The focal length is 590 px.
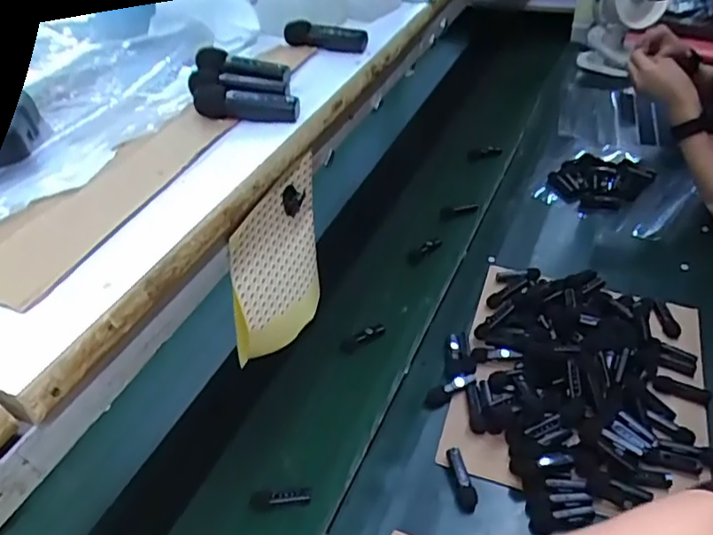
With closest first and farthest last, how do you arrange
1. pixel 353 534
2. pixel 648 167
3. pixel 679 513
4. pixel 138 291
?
1. pixel 138 291
2. pixel 679 513
3. pixel 353 534
4. pixel 648 167

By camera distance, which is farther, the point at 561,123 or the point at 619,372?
the point at 561,123

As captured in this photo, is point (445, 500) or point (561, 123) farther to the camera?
point (561, 123)

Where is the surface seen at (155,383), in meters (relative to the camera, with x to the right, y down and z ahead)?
(-0.246, 0.142, 0.726)

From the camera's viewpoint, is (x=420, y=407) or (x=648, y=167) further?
(x=648, y=167)

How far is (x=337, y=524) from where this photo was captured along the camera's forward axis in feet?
2.118

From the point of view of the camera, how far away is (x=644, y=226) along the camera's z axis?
0.966m

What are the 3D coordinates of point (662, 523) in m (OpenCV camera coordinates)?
(0.149, 0.125, 0.289)

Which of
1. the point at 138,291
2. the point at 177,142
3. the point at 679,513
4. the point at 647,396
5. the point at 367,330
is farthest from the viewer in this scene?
the point at 367,330

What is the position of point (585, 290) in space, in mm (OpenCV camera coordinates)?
(320, 32, 833)

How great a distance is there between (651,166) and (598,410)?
22.49 inches

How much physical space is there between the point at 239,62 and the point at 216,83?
3.5cm

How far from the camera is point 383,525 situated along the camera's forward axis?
0.638 metres

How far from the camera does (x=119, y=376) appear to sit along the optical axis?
0.271 metres

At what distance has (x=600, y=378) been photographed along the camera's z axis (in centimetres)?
70.0

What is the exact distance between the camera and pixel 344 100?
399 mm

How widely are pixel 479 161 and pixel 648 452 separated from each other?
65.4 cm

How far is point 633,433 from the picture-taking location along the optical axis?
25.93 inches

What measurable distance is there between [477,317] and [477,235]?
0.167m

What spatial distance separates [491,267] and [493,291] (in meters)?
0.047

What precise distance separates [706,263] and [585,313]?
0.858ft

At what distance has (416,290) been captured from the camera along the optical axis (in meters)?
0.900

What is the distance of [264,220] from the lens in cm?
35.6
